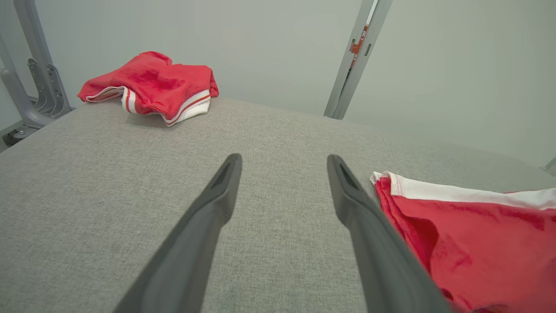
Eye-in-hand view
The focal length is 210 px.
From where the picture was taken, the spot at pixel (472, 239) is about 217 mm away.
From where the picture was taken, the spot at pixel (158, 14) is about 607 mm away.
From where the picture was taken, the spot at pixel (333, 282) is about 178 mm away.
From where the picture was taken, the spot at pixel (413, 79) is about 687 mm away.
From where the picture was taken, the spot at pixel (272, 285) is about 168 mm away.
